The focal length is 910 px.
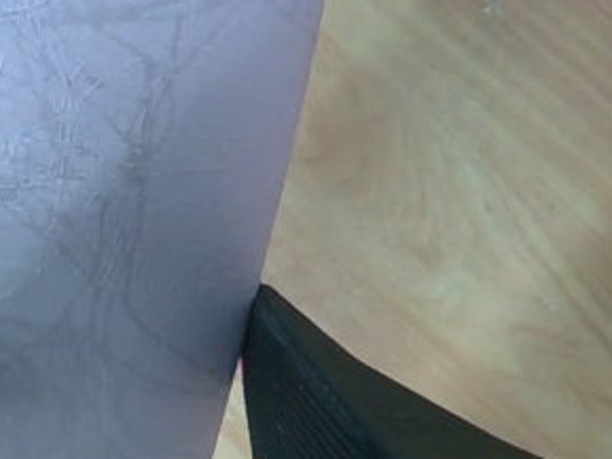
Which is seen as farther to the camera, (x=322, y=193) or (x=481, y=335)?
(x=322, y=193)

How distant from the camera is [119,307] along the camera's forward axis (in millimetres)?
125

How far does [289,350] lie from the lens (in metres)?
0.120

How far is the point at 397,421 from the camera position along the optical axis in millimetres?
96

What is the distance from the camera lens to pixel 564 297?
0.273 m

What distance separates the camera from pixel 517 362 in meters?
0.276

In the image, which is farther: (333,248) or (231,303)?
(333,248)

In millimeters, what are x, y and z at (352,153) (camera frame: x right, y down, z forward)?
(13, -24, 300)

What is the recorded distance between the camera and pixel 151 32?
0.110m

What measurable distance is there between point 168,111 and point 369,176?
7.27 inches

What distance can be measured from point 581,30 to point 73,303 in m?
0.197

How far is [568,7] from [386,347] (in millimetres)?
111

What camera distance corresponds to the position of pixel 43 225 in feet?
0.388

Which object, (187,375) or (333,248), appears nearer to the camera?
(187,375)

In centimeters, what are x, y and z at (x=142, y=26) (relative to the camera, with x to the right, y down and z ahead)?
(-2.0, -2.5, 11.0)

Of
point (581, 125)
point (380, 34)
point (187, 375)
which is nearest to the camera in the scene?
point (187, 375)

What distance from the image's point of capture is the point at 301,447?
0.111m

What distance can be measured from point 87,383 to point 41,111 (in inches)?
1.61

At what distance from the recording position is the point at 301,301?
0.993ft

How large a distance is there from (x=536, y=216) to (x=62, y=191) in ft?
0.608

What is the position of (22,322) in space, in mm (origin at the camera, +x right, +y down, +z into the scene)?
(-40, 13, 123)

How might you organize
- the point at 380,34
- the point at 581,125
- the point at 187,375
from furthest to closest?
the point at 380,34 → the point at 581,125 → the point at 187,375
